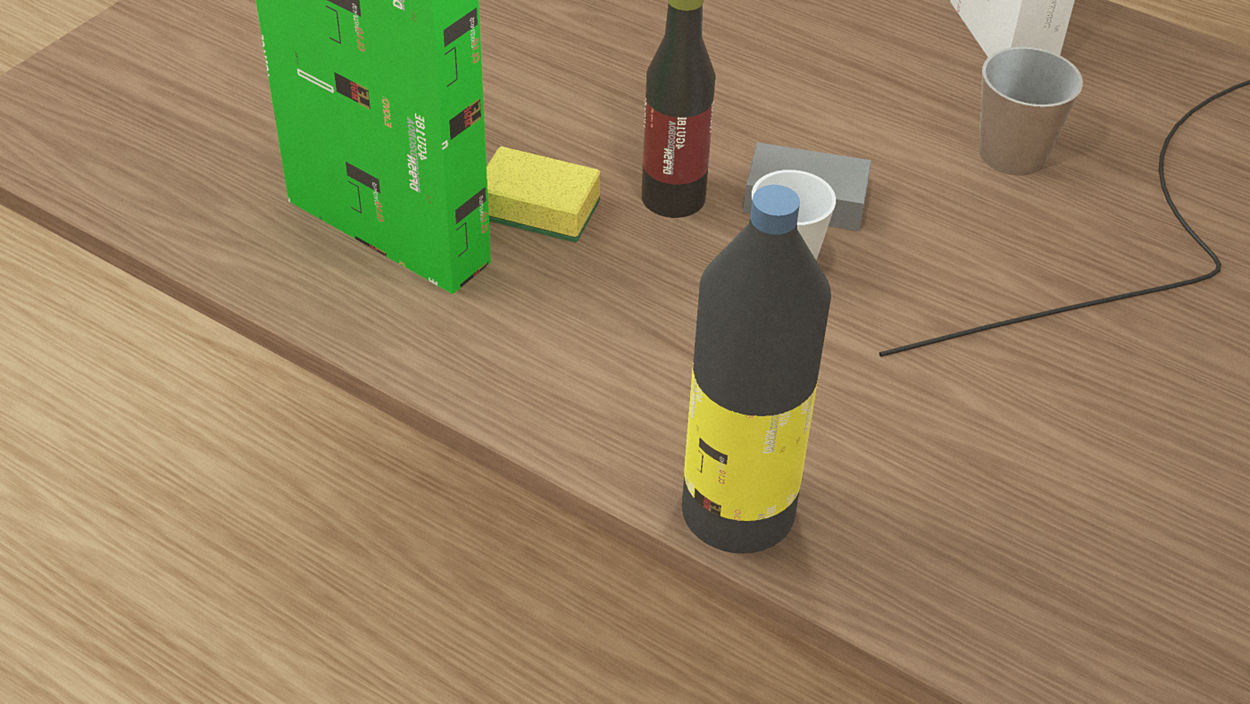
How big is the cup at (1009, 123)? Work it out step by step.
Real size ≈ 12.0 cm
Opposite edges: (989, 166), (1045, 50)
Size in the image = √((1045 - 989)² + (166 - 50)²) = 129 px
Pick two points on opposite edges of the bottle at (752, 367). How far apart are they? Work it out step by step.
Real size ≈ 8.5 cm
Opposite edges: (693, 358), (817, 378)
Size in the image = √((817 - 693)² + (378 - 358)²) = 126 px
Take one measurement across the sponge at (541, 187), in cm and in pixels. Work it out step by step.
Real size ≈ 7.2 cm
Opposite edges: (531, 232), (549, 158)
Size in the image = √((549 - 531)² + (232 - 158)²) = 76 px
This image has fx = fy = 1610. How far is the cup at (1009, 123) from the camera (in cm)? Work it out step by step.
Distance from the camera = focal length × real size / size in the image = 1610 × 12.0 / 129 = 149.8 cm
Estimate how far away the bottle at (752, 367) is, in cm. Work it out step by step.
Distance from the camera = focal length × real size / size in the image = 1610 × 8.5 / 126 = 108.6 cm
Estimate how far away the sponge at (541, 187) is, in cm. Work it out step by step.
Distance from the camera = focal length × real size / size in the image = 1610 × 7.2 / 76 = 152.5 cm
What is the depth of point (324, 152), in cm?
138.9
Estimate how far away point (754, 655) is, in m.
1.95
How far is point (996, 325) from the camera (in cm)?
138.2
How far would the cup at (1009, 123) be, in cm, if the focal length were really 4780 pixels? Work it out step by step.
Distance from the camera = focal length × real size / size in the image = 4780 × 12.0 / 129 = 444.7 cm
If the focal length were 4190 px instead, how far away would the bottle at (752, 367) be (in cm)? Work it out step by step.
Distance from the camera = focal length × real size / size in the image = 4190 × 8.5 / 126 = 282.7 cm
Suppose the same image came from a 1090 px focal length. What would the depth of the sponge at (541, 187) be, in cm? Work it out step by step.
Distance from the camera = focal length × real size / size in the image = 1090 × 7.2 / 76 = 103.3 cm
